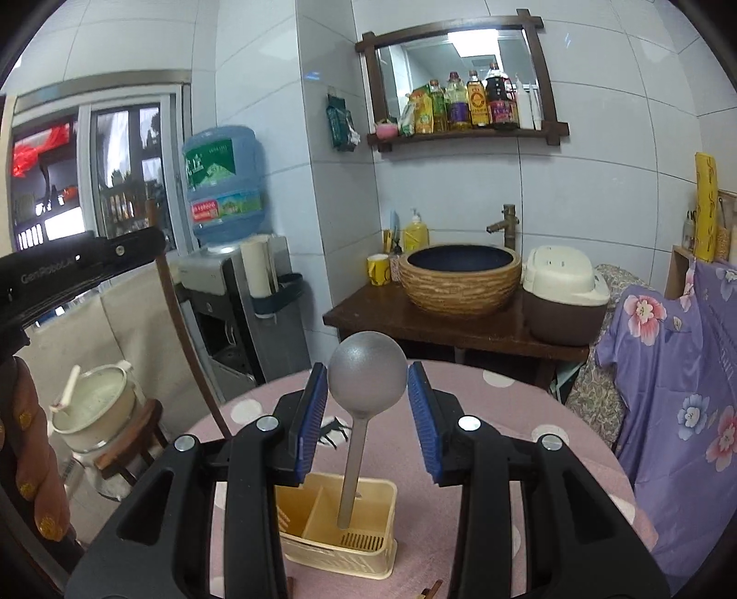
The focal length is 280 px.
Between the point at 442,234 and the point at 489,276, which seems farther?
the point at 442,234

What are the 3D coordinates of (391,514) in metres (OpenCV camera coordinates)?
(0.019, 0.167, 0.172)

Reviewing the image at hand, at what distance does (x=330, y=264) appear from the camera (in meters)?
0.93

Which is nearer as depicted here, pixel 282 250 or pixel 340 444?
pixel 340 444

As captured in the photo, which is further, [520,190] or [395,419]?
[520,190]

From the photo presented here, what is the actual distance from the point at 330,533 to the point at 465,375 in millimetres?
413

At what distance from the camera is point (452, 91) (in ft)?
2.50

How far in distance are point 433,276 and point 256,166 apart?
68.9 cm

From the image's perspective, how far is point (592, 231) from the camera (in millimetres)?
773

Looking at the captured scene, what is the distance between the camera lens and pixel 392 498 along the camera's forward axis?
0.18 meters

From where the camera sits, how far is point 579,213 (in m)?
0.78

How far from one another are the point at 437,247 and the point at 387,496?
0.89 meters

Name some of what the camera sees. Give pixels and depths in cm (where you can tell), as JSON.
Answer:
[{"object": "yellow plastic utensil holder", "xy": [341, 529]}, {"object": "grey metal spoon", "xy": [365, 392], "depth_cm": 11.6}]

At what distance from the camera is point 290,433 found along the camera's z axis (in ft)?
0.25

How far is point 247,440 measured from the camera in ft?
0.23

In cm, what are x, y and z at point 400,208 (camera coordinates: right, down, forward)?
(14.0, -37.3, 112.3)

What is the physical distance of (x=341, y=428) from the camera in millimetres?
455

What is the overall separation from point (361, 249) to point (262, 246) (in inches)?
17.12
